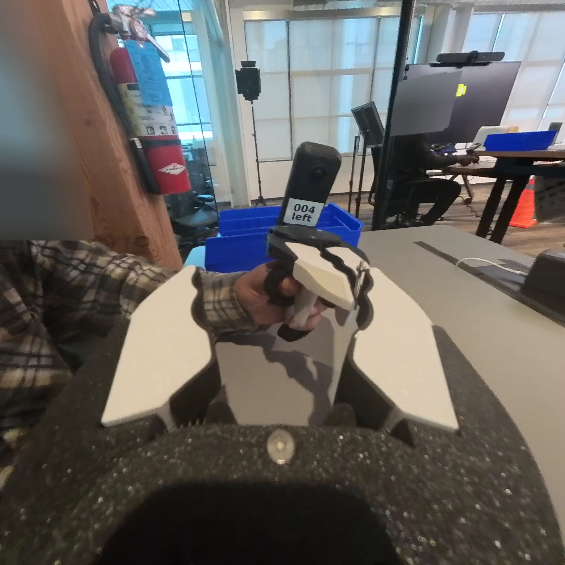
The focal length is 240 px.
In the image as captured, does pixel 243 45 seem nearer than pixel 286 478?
No

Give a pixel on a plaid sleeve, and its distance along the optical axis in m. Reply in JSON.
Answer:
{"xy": [76, 290], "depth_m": 0.322}

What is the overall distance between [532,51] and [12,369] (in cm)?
765.0

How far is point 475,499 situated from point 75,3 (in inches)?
32.83

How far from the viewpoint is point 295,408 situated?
0.787ft

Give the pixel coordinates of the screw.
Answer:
[360,278]

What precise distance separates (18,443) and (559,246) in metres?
3.705

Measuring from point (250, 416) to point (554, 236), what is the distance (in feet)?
12.560

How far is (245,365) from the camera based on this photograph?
0.290m

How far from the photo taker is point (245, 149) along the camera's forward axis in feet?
14.324

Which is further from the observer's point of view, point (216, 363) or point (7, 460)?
point (7, 460)

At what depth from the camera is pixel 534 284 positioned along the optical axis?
1.303 feet

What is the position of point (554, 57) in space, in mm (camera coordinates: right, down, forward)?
(5051, -4177, 4401)

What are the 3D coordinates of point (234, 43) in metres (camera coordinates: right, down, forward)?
(-0.763, -3.806, 3.782)

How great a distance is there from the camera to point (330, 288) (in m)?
0.153

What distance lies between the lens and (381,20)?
388.4 cm

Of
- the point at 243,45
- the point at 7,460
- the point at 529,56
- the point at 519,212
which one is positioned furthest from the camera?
the point at 529,56

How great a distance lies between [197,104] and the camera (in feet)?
12.664

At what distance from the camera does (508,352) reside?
11.30 inches
